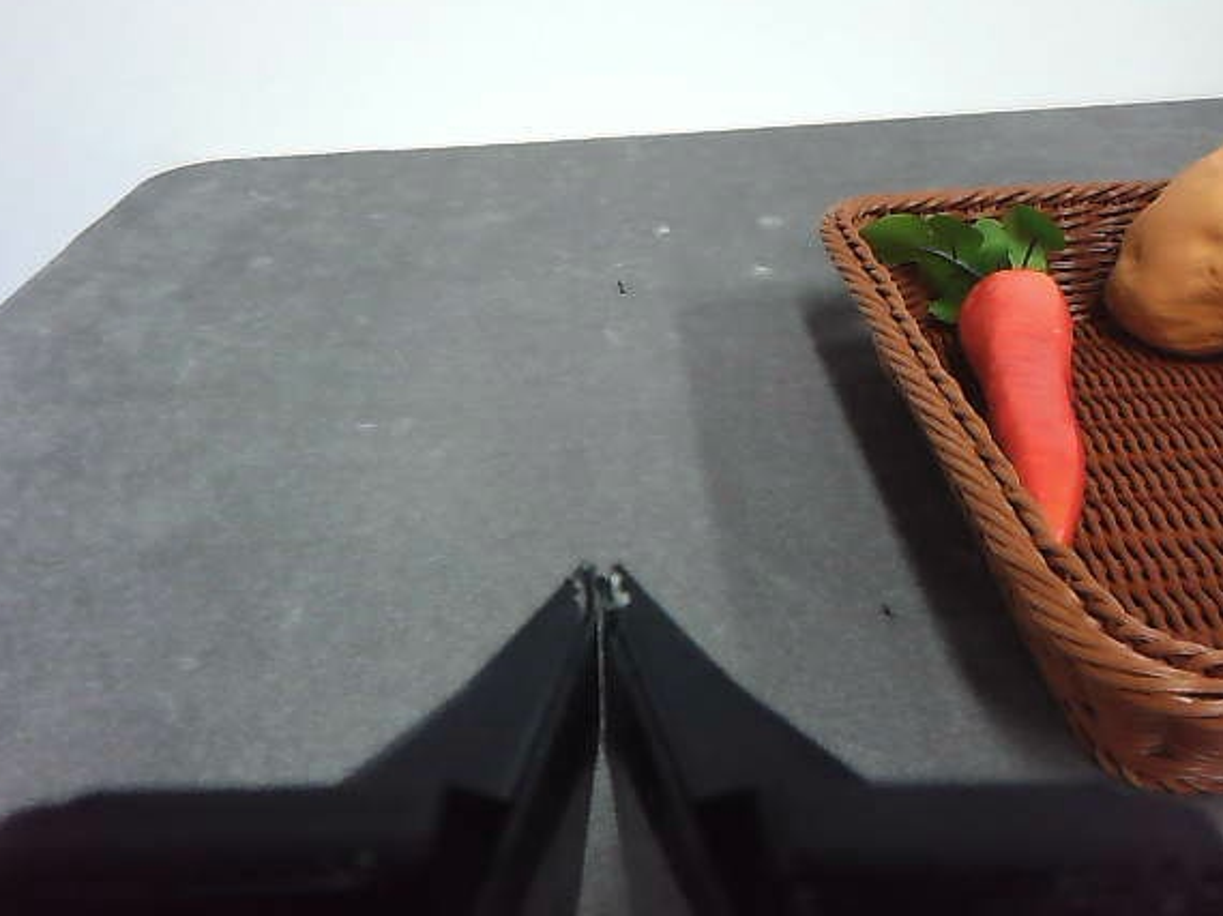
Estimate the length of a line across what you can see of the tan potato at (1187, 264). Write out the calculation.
Real size ≈ 7.2 cm
Edges: (1187, 168), (1187, 355)
Size in pixels = 355 − 168 = 187 px
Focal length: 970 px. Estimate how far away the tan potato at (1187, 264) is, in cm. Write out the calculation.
Distance = focal length × real size ÷ size in pixels = 970 × 7.2 ÷ 187 = 37.3 cm
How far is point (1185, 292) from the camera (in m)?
0.370
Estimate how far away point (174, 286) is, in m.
0.536
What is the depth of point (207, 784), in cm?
25.6
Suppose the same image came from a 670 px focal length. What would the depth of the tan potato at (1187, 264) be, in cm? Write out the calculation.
Distance = focal length × real size ÷ size in pixels = 670 × 7.2 ÷ 187 = 25.8 cm
